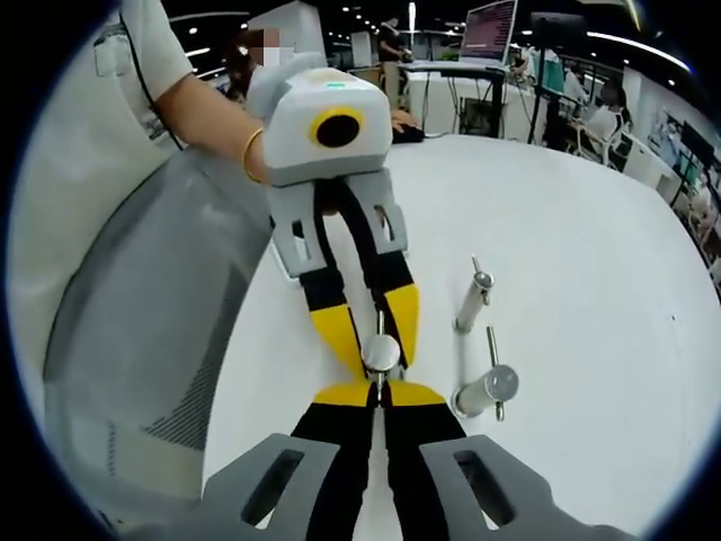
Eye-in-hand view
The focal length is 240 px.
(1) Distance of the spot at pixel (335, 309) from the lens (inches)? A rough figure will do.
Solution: 5 inches.
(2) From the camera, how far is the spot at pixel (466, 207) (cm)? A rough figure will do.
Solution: 27 centimeters.
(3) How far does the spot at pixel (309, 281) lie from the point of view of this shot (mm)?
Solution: 124 millimeters.
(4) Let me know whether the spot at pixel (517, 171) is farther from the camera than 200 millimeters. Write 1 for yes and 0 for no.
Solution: 1
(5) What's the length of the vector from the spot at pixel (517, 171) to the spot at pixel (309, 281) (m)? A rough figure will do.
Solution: 0.40 meters.
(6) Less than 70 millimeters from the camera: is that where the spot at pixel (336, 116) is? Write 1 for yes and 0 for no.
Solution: 0
